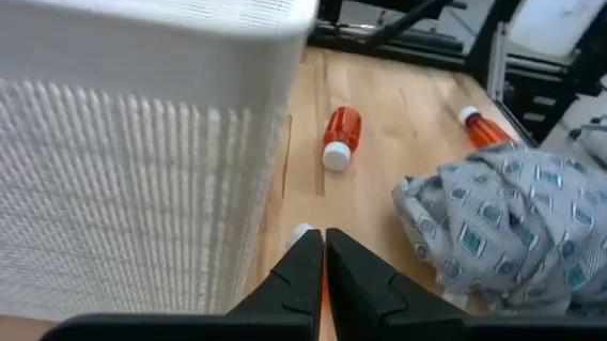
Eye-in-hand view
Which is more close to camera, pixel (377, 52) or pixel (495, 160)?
Pixel (495, 160)
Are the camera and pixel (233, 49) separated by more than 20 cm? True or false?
False
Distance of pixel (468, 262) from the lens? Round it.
25 cm
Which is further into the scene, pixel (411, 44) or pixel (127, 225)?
Pixel (411, 44)
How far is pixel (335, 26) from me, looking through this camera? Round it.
75 cm
